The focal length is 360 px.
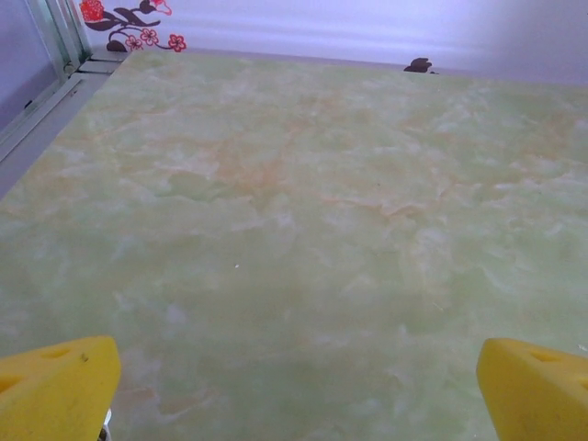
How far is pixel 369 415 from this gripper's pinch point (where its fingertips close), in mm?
87

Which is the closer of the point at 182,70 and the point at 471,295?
the point at 471,295

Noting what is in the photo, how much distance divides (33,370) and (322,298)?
0.460 feet

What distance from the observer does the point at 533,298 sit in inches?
7.94

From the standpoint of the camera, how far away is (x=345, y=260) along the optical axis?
0.697 feet

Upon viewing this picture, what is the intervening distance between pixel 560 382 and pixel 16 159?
0.333 meters

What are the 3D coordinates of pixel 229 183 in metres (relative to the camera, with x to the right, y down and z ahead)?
(-0.045, -0.026, 0.252)

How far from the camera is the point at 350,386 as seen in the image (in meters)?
0.163

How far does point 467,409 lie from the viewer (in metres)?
0.159

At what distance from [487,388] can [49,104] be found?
394 millimetres

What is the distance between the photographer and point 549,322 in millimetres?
192

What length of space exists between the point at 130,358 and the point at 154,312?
24 millimetres

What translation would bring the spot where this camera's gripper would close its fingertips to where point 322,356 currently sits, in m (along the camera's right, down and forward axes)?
(0.012, 0.035, 0.076)

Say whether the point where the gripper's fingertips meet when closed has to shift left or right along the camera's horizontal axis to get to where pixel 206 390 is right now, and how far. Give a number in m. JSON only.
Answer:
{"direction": "left", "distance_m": 0.040}

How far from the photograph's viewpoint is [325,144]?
29.1cm

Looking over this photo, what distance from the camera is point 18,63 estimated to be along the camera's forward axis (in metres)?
0.360

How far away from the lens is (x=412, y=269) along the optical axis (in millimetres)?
211

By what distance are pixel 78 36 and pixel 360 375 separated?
1.526 feet

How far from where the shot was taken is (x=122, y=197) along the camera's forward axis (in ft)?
0.775

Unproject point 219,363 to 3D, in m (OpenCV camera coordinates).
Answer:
(-0.035, 0.066, 0.167)

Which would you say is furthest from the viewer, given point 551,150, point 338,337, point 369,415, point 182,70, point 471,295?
point 182,70

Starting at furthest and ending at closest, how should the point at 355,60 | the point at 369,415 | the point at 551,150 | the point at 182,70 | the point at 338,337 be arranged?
the point at 355,60, the point at 182,70, the point at 551,150, the point at 338,337, the point at 369,415

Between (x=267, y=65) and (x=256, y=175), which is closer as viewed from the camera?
(x=256, y=175)

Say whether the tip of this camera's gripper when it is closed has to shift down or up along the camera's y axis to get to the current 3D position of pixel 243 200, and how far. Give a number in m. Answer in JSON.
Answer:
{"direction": "up", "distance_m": 0.043}

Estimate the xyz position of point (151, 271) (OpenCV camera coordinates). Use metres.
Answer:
(-0.079, 0.028, 0.199)

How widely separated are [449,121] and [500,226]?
0.130 m
